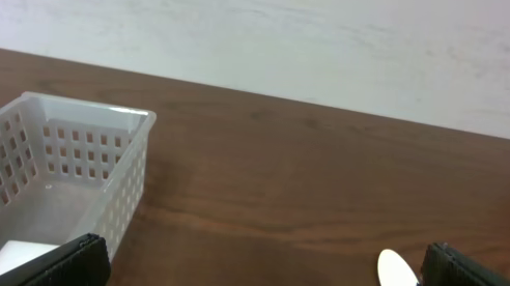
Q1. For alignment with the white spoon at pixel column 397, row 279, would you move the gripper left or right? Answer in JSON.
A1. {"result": "right"}

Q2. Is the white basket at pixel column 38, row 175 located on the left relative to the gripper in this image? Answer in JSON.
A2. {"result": true}

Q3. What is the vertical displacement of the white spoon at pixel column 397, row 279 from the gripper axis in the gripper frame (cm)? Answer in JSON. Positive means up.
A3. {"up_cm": -17.3}

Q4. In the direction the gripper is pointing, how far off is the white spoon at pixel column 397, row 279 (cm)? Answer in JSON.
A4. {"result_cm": 15.9}

